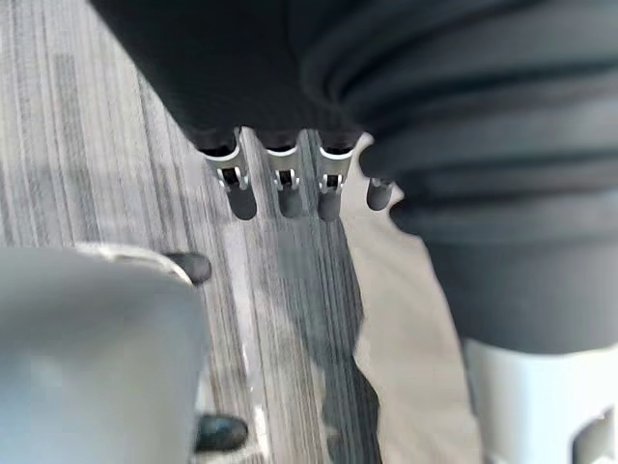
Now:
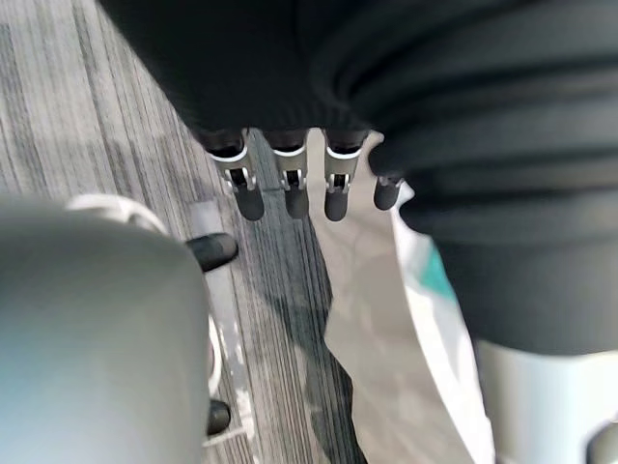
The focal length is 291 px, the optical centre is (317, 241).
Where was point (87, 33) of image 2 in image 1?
hidden
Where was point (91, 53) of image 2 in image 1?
hidden
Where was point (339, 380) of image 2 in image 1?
[355, 403]
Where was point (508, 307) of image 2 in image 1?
on the gripper
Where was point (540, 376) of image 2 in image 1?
on the gripper
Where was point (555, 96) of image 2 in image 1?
on the gripper
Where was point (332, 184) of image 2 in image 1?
on the gripper
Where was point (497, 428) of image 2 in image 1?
on the gripper
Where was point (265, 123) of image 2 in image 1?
on the gripper
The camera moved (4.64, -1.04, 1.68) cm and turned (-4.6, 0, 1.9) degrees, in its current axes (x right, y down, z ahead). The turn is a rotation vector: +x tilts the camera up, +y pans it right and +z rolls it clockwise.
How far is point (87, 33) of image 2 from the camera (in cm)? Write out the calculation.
Match in image 1: hidden, so can't triangulate
Estimated depth ≈ 50.9 cm
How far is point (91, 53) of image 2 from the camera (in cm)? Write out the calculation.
Match in image 1: hidden, so can't triangulate
Estimated depth ≈ 51.3 cm
